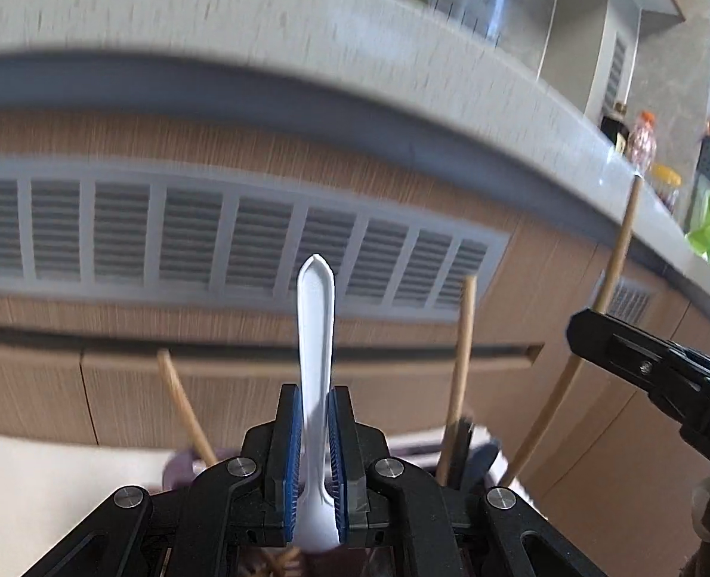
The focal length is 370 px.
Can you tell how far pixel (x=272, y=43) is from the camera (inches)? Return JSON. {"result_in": 4.8}
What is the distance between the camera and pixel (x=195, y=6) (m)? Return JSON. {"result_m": 0.102}
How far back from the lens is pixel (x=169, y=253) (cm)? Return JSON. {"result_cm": 17.4}
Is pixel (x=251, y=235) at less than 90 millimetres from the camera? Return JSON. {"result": false}
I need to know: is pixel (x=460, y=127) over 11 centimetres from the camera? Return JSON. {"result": true}
